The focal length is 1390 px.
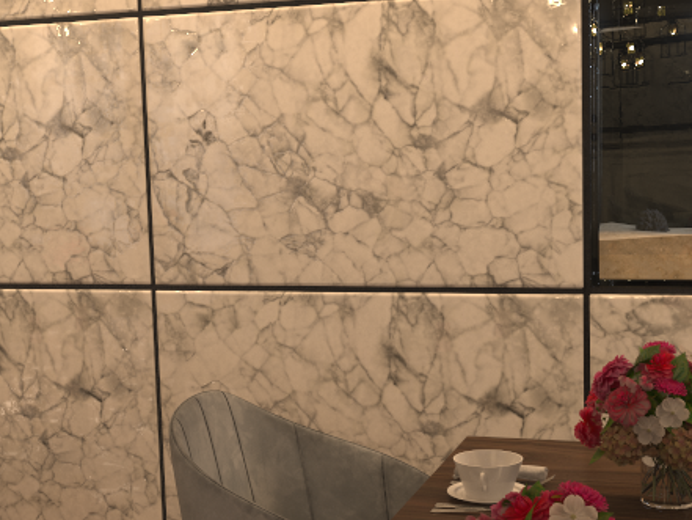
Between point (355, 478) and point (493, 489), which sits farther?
point (355, 478)

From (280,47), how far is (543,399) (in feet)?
3.93

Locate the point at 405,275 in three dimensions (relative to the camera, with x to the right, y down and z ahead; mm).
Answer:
(161, 44, 3826)

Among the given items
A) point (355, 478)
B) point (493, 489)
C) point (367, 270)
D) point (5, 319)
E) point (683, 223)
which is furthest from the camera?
point (5, 319)

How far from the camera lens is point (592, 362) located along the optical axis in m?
3.71

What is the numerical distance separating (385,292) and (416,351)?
18cm

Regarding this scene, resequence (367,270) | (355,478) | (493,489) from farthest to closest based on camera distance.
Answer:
(367,270)
(355,478)
(493,489)

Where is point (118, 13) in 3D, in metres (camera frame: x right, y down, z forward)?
(-0.66, -0.71, 4.00)

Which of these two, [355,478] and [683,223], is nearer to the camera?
[355,478]

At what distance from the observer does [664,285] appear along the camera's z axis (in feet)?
12.0

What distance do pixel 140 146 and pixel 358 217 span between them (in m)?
0.69

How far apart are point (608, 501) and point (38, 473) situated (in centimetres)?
226

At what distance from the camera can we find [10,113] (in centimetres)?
413

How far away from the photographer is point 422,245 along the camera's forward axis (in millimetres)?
3803

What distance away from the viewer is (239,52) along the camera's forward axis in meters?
3.89

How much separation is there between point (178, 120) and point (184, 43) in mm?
218

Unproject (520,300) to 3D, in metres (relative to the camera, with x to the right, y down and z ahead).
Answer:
(0.46, 0.11, 3.74)

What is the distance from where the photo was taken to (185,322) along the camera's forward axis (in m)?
4.03

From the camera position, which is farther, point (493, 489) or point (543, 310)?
point (543, 310)

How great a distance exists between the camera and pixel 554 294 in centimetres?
372

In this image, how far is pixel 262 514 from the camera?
244cm

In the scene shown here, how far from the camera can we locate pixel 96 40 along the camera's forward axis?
4.01m

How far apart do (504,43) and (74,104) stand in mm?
1272
